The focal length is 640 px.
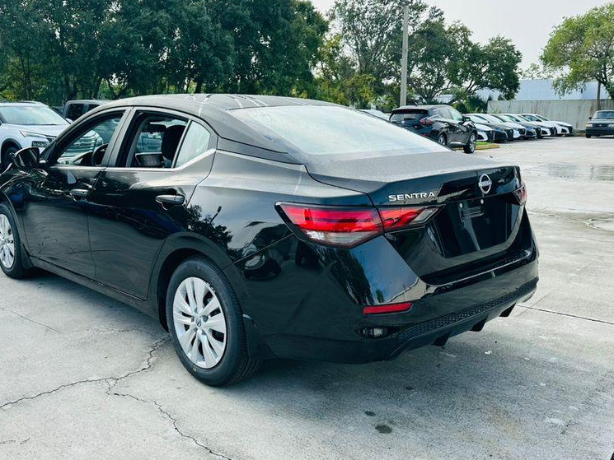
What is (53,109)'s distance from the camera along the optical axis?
1639 cm

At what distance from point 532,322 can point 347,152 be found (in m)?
2.11

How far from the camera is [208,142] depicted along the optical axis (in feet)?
12.1

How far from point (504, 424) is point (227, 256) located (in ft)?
5.29

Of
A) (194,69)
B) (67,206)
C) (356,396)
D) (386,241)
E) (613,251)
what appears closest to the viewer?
(386,241)

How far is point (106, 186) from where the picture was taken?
4.18 m

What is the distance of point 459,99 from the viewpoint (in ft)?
189

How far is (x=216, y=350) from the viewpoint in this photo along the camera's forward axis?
3.48 m

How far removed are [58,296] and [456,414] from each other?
336 centimetres

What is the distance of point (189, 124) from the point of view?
390 cm

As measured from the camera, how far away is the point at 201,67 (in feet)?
97.5

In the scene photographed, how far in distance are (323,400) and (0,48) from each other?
25.6 meters

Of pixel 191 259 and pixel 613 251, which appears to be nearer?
pixel 191 259

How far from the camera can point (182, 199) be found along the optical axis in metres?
3.57

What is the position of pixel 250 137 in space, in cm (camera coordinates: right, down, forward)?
(-31, -51, 351)

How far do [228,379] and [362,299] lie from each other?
971 millimetres

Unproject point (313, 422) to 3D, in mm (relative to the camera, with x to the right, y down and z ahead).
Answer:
(32, 966, 3238)

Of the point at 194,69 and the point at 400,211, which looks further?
the point at 194,69

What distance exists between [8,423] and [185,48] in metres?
27.3

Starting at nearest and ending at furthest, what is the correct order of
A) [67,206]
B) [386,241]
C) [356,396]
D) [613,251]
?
[386,241], [356,396], [67,206], [613,251]

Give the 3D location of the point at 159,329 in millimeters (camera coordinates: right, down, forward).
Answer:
(-1038, 701, 4482)

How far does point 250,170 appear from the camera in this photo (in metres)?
3.40

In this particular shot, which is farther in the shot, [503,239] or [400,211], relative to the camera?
[503,239]
